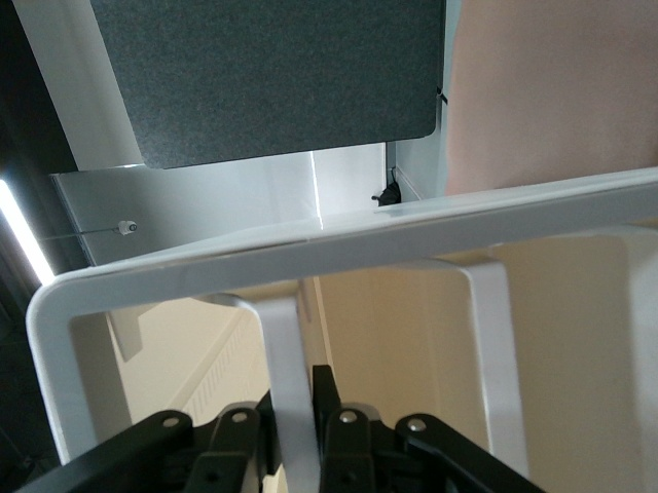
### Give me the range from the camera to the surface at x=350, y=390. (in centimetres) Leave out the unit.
28.0

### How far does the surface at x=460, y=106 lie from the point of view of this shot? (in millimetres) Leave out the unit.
515

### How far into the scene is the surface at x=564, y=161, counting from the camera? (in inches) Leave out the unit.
12.7

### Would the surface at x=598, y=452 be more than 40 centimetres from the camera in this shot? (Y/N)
N

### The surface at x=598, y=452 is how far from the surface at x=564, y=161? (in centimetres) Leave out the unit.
22.6

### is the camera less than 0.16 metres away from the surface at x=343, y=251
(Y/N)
Y

